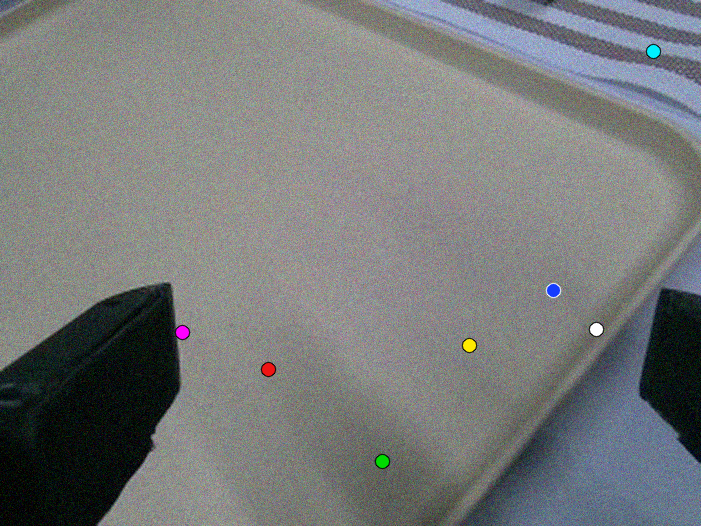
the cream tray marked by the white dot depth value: 13.5 cm
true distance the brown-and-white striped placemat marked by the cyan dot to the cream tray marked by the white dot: 13.7 cm
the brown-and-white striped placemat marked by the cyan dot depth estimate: 19.7 cm
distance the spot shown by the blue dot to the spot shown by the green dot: 7.2 cm
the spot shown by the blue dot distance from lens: 14.4 cm
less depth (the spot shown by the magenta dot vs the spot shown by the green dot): the spot shown by the green dot
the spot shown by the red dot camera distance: 14.8 cm
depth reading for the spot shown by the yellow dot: 14.0 cm
